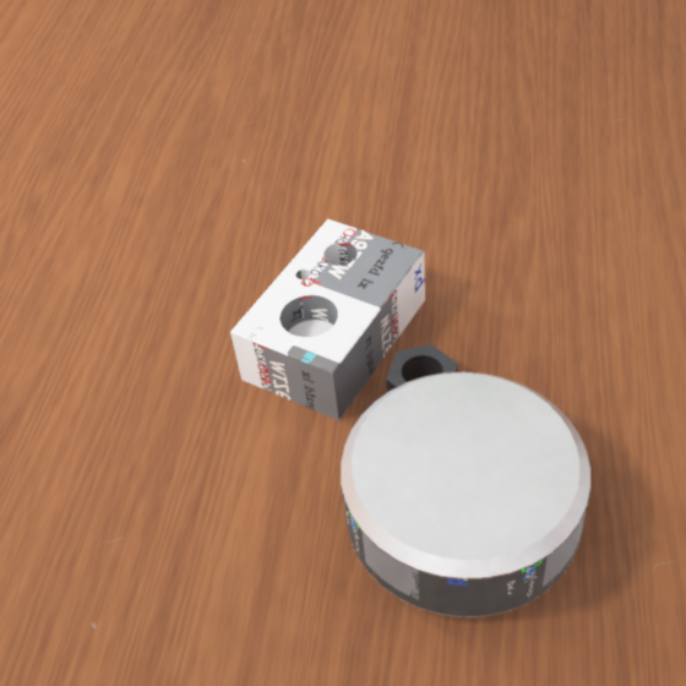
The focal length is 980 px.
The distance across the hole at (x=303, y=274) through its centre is 0.7 cm.
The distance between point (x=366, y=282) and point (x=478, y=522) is 12.4 cm.
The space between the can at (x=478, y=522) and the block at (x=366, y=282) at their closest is 2.2 cm.
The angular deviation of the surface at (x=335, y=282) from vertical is 90 deg.
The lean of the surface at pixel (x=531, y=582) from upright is 0 deg.
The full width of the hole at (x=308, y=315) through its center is 2.4 cm.
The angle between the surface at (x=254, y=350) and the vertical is 0 deg.
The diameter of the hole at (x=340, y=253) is 1.5 cm.
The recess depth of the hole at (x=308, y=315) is 1.5 cm.
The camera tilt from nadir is 42 deg.
